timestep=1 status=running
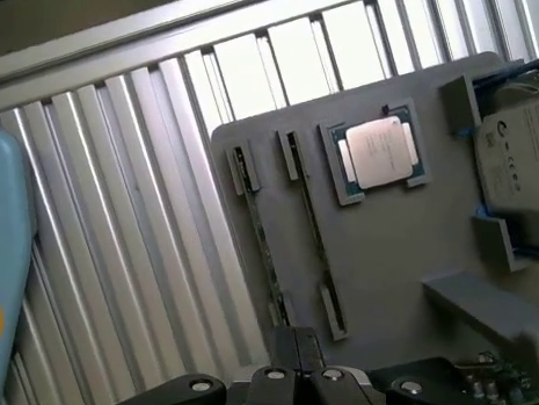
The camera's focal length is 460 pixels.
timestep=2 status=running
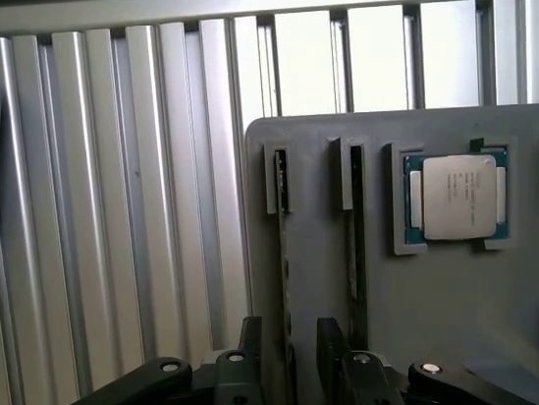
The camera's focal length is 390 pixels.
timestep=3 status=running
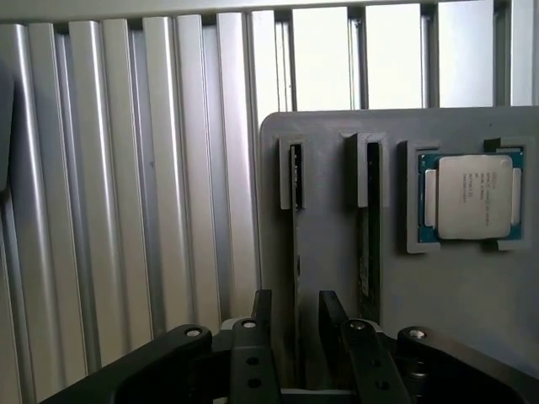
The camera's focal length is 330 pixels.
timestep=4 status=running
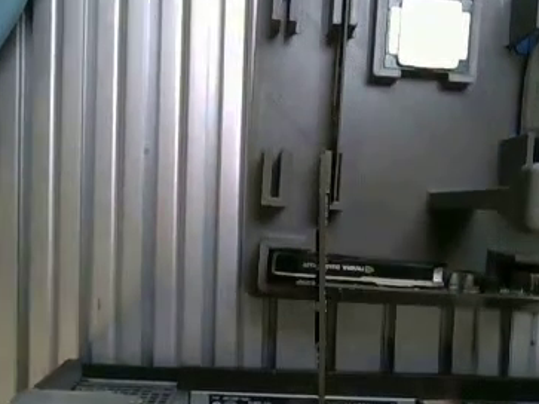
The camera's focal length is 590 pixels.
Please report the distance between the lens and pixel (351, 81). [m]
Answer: Roughly 0.377 m.
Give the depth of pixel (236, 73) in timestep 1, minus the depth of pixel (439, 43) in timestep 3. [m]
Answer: 0.143 m.
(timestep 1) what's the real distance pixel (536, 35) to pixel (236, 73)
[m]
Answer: Roughly 0.214 m.
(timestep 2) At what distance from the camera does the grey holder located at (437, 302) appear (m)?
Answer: Roughly 0.212 m.
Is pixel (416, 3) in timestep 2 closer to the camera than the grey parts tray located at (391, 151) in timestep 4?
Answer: Yep.
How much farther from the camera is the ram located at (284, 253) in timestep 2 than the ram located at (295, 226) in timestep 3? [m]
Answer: 0.033 m.
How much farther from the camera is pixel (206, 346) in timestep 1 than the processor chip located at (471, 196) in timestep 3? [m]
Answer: 0.167 m.
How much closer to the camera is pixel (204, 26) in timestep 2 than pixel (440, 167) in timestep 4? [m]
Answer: 0.164 m.
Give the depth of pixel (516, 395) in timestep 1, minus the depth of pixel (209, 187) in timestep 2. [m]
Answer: 0.038 m.
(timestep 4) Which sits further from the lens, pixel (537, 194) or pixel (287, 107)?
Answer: Pixel (287, 107).
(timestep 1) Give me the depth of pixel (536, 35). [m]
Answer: Roughly 0.328 m.
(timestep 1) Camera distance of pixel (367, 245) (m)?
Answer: Roughly 0.322 m.
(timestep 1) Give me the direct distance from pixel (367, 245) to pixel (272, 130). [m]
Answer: Roughly 0.104 m.
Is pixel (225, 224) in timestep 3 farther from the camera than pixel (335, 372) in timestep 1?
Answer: Yep.
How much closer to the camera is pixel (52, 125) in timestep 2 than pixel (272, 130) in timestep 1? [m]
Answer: 0.105 m.
